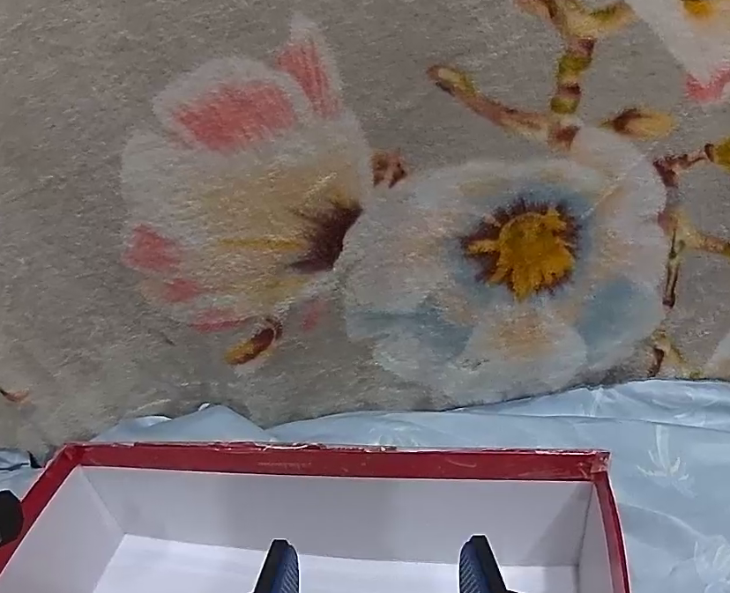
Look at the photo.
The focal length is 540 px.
point (x=556, y=370)/point (x=353, y=164) farther from lens: point (x=556, y=370)
farthest of point (x=632, y=527) and point (x=507, y=323): point (x=507, y=323)
point (x=353, y=164) / point (x=90, y=118) distance: 0.162 metres
Euclidean point (x=507, y=323)–point (x=716, y=580): 0.212 metres
less depth (point (x=716, y=580) vs point (x=114, y=135)): point (x=716, y=580)
